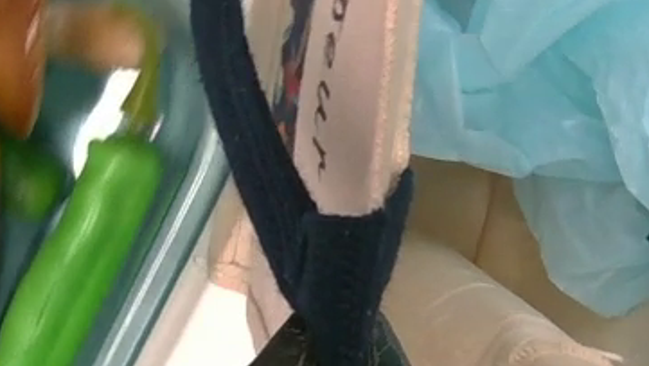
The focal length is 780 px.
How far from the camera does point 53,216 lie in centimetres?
34.0

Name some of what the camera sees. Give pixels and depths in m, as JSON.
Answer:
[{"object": "navy strap", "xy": [326, 253], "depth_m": 0.107}]

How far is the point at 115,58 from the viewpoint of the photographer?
0.326m

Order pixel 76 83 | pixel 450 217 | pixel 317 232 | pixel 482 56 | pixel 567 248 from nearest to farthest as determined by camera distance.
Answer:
pixel 317 232 < pixel 482 56 < pixel 567 248 < pixel 450 217 < pixel 76 83

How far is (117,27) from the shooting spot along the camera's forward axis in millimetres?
322

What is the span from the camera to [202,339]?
36.7cm

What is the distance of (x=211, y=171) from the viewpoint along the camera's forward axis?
0.345 meters

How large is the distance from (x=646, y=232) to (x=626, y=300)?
0.027 m

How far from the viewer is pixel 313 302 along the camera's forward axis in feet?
0.354

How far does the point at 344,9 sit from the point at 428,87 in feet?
0.364

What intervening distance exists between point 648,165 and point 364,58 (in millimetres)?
137

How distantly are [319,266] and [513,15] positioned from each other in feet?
0.378

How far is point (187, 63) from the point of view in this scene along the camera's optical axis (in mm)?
337

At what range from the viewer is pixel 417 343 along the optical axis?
20.0 centimetres

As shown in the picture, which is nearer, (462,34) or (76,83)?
(462,34)

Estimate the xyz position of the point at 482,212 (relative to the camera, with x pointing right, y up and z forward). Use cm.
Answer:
(6.0, -1.1, 29.1)

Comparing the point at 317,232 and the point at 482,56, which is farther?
the point at 482,56

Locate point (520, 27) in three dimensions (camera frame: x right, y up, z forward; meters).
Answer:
(0.050, 0.039, 0.198)
